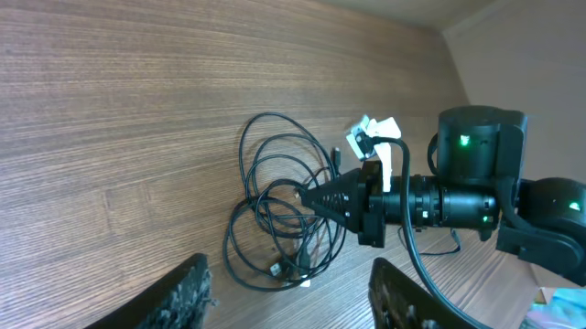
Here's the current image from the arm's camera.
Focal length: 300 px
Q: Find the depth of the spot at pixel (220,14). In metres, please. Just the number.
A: 0.415
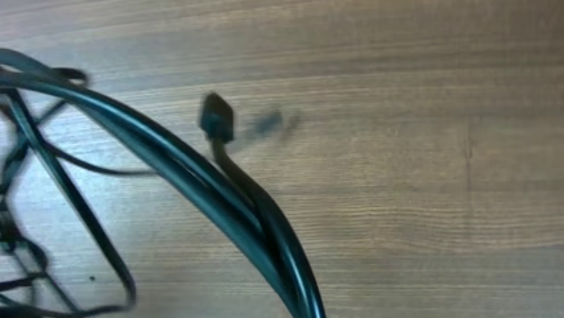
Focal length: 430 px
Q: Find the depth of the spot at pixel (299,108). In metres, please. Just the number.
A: 0.366
